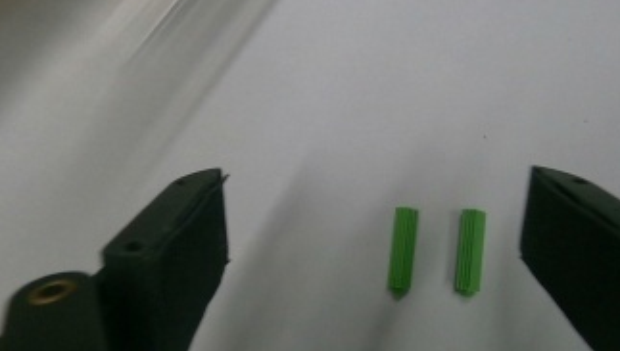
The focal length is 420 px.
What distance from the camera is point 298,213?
5.27 inches

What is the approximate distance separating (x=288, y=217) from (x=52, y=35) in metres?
0.112

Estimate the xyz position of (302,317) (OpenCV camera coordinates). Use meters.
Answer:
(-0.002, 0.043, 0.127)

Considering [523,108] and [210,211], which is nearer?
[210,211]

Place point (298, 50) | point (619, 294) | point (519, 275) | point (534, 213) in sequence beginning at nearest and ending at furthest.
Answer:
point (619, 294)
point (534, 213)
point (519, 275)
point (298, 50)

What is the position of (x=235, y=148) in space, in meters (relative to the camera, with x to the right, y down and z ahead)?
(-0.025, -0.009, 0.141)

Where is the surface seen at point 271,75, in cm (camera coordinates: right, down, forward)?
(-1.3, -3.5, 14.5)

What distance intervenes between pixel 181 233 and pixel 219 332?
6.7 centimetres

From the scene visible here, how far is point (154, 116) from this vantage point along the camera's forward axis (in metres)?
0.146

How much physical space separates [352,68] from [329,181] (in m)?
0.041

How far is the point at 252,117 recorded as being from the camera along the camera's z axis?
0.467ft

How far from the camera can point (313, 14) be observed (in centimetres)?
14.9

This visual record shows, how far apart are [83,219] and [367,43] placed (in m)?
0.112

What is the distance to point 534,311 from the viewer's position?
0.120m

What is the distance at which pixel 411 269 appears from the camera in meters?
0.126

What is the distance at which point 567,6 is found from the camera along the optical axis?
0.461ft

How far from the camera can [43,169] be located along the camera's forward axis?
14.5 cm

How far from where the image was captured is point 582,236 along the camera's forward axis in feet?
0.244

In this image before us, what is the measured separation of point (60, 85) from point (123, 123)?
0.029m

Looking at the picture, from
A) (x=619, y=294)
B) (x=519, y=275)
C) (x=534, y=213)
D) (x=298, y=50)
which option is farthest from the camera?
(x=298, y=50)

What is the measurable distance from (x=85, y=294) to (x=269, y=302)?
0.237 ft

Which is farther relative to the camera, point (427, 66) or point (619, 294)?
point (427, 66)

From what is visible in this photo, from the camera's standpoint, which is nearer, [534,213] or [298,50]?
[534,213]
